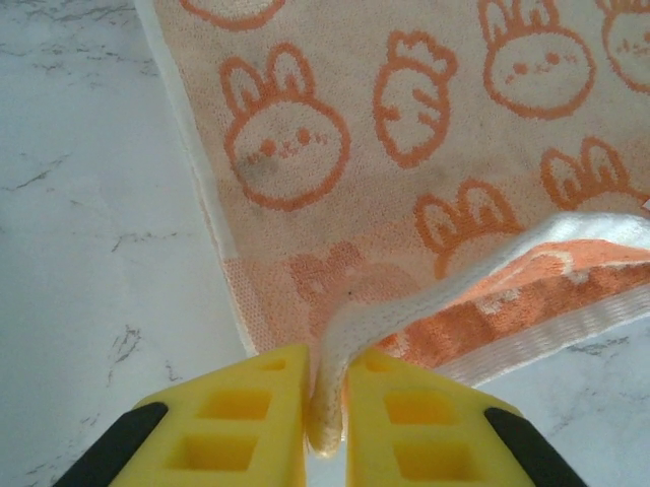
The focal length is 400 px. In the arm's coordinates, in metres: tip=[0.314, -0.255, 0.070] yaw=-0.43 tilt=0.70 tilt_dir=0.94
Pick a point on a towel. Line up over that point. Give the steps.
Towel: at (406, 152)
Where the gripper would land: (327, 365)
Gap right in the picture ≈ 0.041 m
Gap up in the picture ≈ 0.078 m
Picture right, in the arm's axes = (cos(yaw), sin(yaw)) = (cos(-0.43), sin(-0.43)) = (0.909, -0.417)
Picture up, in the arm's axes = (-sin(yaw), cos(yaw)) = (0.417, 0.909)
Move = gap right × picture right + gap up × picture up = 0.041 × (0.909, -0.417) + 0.078 × (0.417, 0.909) = (0.070, 0.054) m
Goal = tip + move = (0.314, -0.255) + (0.070, 0.054) = (0.384, -0.201) m
Length of the move = √(0.070² + 0.054²) = 0.088 m
Lined up to begin with (within 0.02 m)? 0.088 ≥ 0.02, so no
